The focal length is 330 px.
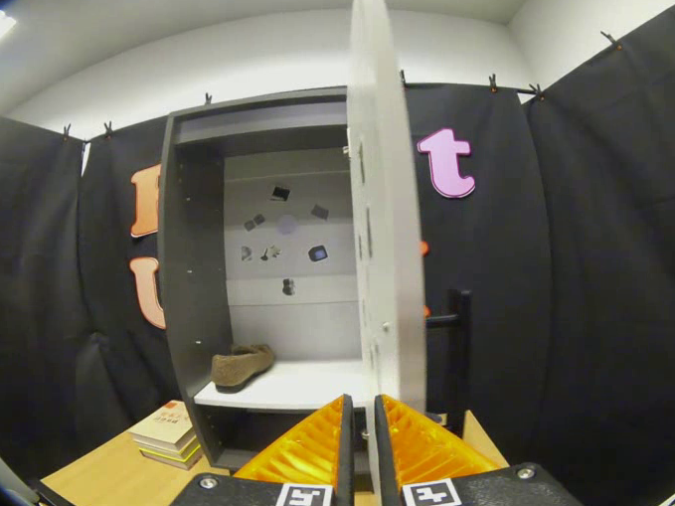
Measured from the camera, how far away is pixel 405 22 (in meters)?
1.237

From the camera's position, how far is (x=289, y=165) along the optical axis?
81.8cm

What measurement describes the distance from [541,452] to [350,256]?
115.0 cm

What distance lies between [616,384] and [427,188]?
96.0 centimetres

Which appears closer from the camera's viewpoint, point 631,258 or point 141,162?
point 631,258

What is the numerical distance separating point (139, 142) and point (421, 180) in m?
1.083

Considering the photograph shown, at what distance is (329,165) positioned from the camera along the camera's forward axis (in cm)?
81.3

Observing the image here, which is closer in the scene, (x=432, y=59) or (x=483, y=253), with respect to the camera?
(x=483, y=253)

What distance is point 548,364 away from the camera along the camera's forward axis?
906 millimetres

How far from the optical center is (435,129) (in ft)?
3.200

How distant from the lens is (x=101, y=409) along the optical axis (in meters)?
0.843

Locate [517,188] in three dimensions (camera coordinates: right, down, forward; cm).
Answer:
(58.3, -24.8, 93.0)

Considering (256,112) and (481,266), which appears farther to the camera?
(481,266)

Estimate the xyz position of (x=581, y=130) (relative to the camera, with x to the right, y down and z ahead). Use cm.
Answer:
(80.1, -48.1, 78.6)

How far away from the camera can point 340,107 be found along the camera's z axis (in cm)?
55.1

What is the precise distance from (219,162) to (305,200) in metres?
0.260

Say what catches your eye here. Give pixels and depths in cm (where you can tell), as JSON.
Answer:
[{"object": "door", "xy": [387, 221]}, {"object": "bench", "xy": [127, 488]}, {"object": "cabinet", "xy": [197, 290], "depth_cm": 62.2}]

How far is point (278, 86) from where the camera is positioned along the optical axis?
46.65 inches
